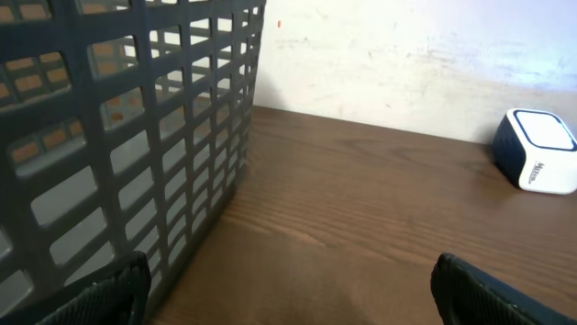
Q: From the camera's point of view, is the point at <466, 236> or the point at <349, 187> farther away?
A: the point at <349, 187>
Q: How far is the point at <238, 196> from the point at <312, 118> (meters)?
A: 0.278 meters
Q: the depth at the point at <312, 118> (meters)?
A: 0.595 meters
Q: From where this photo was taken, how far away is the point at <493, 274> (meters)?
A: 0.303 meters
